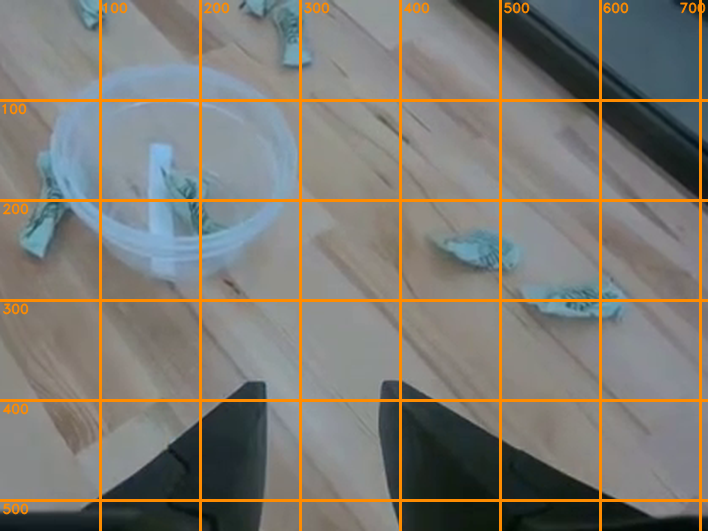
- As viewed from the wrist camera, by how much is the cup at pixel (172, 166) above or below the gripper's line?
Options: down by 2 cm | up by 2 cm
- up by 2 cm
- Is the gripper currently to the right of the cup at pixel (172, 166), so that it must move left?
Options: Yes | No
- Yes
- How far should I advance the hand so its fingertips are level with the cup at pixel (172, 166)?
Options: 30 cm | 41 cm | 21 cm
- 21 cm
